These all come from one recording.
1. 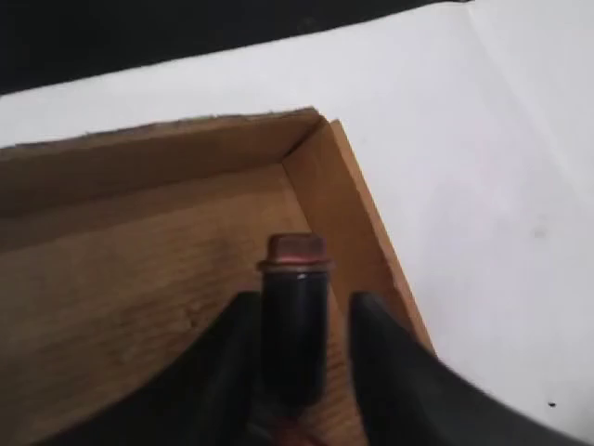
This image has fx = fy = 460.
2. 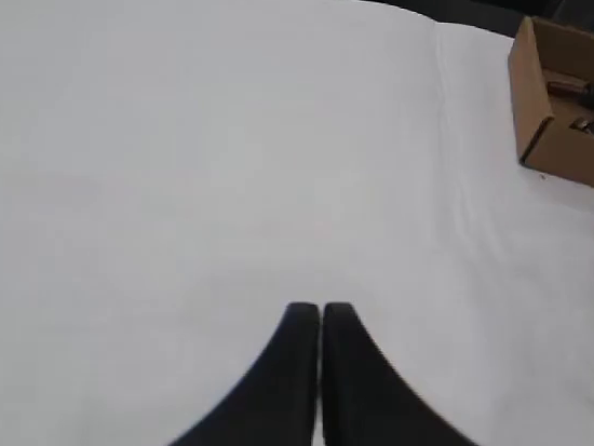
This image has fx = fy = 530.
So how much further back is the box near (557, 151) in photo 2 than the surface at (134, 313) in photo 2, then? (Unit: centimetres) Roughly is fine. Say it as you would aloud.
Eleven centimetres
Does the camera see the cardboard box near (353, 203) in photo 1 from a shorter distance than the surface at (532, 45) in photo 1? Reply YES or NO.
YES
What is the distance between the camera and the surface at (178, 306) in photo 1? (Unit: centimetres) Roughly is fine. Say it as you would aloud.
Eighteen centimetres
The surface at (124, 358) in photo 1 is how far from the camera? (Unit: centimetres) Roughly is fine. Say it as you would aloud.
Sixteen centimetres
